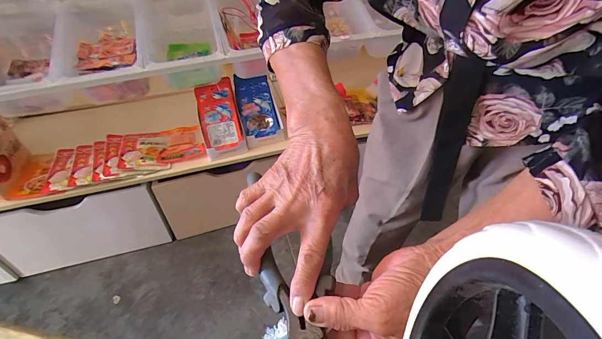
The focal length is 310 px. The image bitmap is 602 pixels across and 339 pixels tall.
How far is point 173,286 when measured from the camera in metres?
0.976

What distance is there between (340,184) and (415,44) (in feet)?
0.877

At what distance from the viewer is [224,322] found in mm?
904

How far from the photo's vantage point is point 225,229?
1.152 meters

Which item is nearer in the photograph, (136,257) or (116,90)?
(116,90)

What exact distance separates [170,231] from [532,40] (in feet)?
3.603

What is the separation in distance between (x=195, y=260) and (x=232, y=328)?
0.278m

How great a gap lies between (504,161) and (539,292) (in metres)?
0.409

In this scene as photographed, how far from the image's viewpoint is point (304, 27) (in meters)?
0.312

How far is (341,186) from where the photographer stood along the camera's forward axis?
25.0cm

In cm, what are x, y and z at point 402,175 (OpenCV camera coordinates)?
(16.2, 1.0, 49.2)

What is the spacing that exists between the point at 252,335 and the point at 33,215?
0.695 m

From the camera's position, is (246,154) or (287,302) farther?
(246,154)

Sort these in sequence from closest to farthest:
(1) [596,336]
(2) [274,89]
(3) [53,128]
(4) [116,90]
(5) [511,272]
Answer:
(1) [596,336], (5) [511,272], (4) [116,90], (3) [53,128], (2) [274,89]

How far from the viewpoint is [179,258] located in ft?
3.458

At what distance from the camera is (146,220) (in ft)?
3.288

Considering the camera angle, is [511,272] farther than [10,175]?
No

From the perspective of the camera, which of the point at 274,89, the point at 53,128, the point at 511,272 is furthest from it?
the point at 274,89

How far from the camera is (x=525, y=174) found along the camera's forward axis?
24.6cm

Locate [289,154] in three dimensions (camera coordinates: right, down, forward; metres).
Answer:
(-0.010, -0.013, 0.271)

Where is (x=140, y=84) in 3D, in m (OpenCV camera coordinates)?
(-0.422, -0.222, 0.804)

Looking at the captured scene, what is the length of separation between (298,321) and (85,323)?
94.6 centimetres

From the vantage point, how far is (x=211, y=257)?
1061mm
